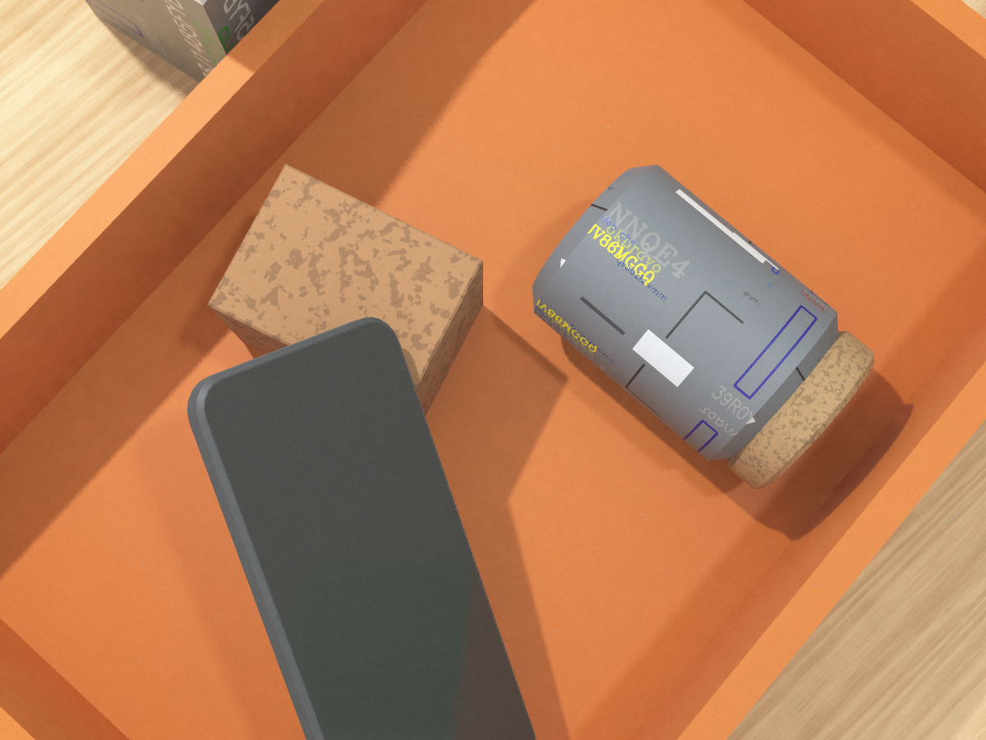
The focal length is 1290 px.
distance from camera to the jar seen at x=700, y=326 (centimetres)? Roughly is fine. Answer in a sentence.
In camera coordinates, the jar seen at x=700, y=326 has a depth of 41 cm.

From where this photo was taken, how far away is the box seen at x=348, y=276 (centimetres)? Roughly is fine. Answer in a sentence.
The estimated depth of the box seen at x=348, y=276 from the camera is 41 cm.

I'm trying to figure out how much farther back the spot at x=880, y=557 is than the spot at x=329, y=702. Any idea (centimetres)? Roughly is fine. Answer in a sentence.
The spot at x=880, y=557 sits deeper in the scene than the spot at x=329, y=702, by 10 cm.

For this photo, is the spot at x=264, y=419 or the spot at x=172, y=695 closer to the camera? Answer in a sentence.
In the comparison between the spot at x=264, y=419 and the spot at x=172, y=695, the closer to the camera is the spot at x=264, y=419.

